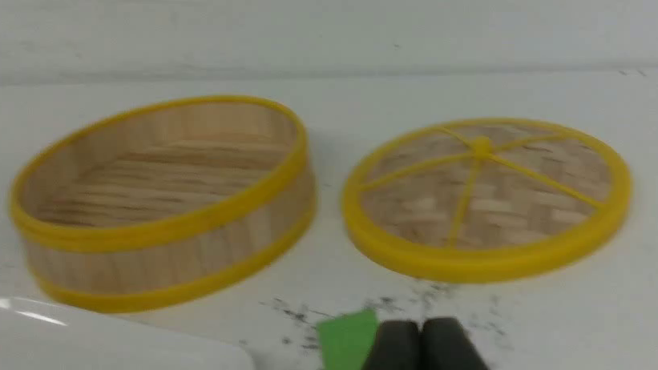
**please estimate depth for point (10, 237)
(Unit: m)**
around 0.520 m

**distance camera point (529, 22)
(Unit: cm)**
around 61.6 cm

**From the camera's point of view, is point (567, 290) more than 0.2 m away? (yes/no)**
yes

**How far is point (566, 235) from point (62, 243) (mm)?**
around 279 mm

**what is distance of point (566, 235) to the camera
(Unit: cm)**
around 40.3 cm

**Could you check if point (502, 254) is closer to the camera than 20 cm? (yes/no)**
no

